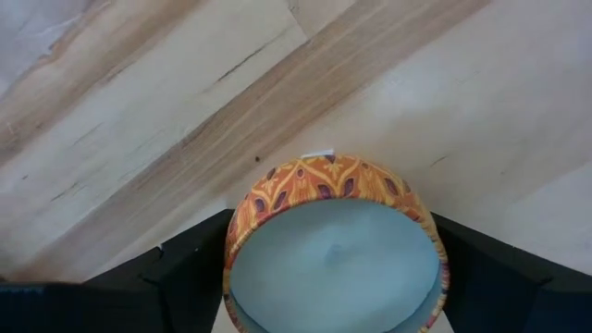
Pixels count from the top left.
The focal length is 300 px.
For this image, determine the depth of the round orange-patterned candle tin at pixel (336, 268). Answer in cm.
Roughly 9 centimetres
